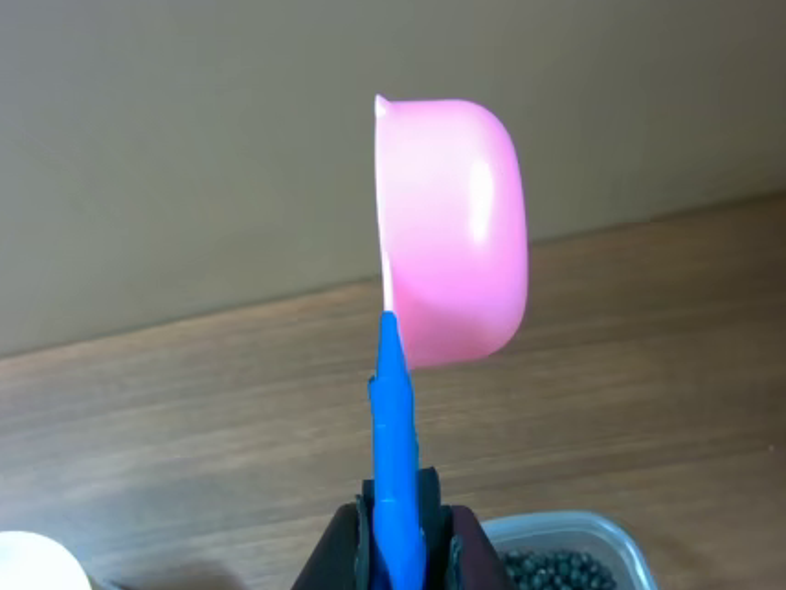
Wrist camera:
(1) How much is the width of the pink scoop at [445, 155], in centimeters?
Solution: 3.1 centimeters.
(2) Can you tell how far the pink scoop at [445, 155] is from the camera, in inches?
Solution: 4.9 inches.
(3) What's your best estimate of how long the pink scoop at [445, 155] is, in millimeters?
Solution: 58 millimeters.
